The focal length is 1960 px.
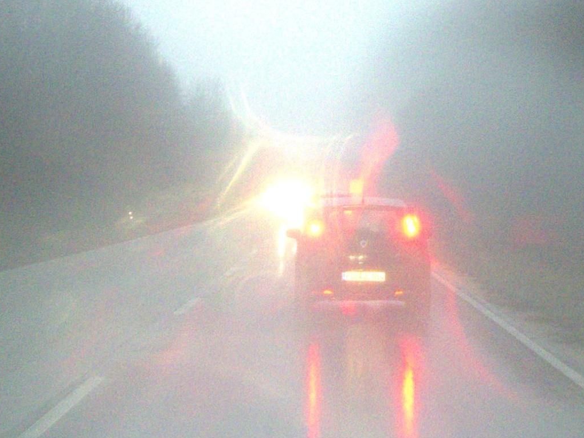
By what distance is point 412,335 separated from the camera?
22897mm

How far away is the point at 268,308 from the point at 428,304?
1.86 m

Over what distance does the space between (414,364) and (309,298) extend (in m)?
1.45

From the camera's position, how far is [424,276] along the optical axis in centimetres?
2280

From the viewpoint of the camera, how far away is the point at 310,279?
899 inches

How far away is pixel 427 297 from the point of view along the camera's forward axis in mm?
22921

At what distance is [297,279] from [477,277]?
6.89 feet

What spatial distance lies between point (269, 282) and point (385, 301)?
139cm

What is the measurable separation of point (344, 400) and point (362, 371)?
403 mm

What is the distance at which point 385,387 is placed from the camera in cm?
2287

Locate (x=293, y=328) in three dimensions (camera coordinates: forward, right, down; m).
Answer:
(22.85, 0.02, 1.26)

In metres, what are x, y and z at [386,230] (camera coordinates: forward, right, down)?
(22.93, 1.11, 0.14)

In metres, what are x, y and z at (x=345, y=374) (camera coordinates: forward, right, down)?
(22.90, 0.62, 1.80)

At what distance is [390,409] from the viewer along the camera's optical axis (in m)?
22.8

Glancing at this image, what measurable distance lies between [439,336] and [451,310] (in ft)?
1.11

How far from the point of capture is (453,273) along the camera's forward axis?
22.9 m

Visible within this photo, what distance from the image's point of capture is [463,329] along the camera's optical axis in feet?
74.4

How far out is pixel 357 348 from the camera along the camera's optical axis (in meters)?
22.8
